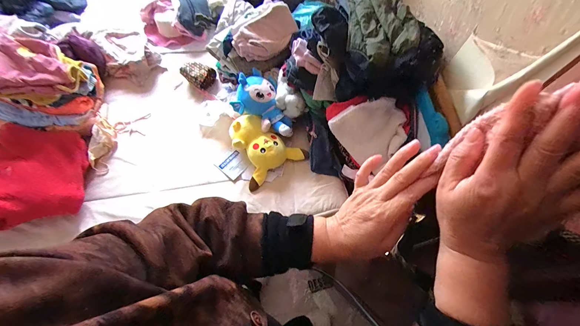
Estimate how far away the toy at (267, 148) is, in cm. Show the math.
Endpoints: (241, 115), (275, 168)
True size ≈ 24.3 cm
Size in pixels = √((275 - 241)² + (168 - 115)²) = 63 px
Focal length ≈ 260 px
Distance from the camera = focal length · true size / size in pixels = 260 · 24.3 / 63 = 100.3 cm
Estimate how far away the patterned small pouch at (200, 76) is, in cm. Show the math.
Endpoints: (184, 64), (213, 83)
True size ≈ 15.7 cm
Size in pixels = √((213 - 184)² + (83 - 64)²) = 35 px
Distance from the camera = focal length · true size / size in pixels = 260 · 15.7 / 35 = 116.6 cm
